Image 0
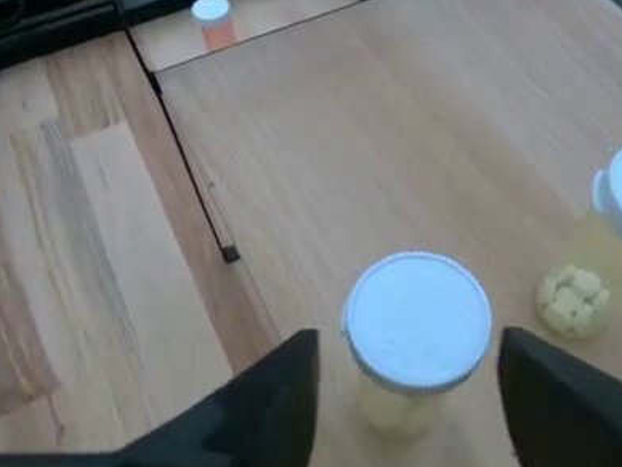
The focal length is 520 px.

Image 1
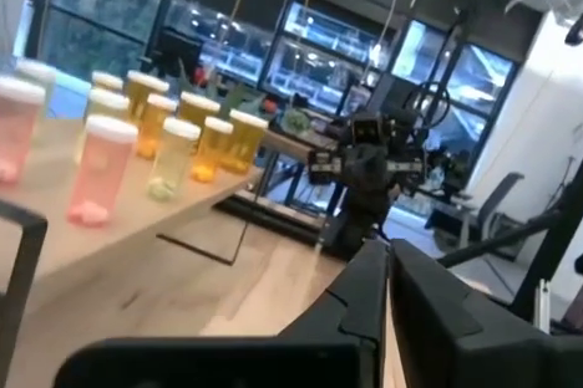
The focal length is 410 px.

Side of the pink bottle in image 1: left.
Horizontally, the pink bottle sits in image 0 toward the left.
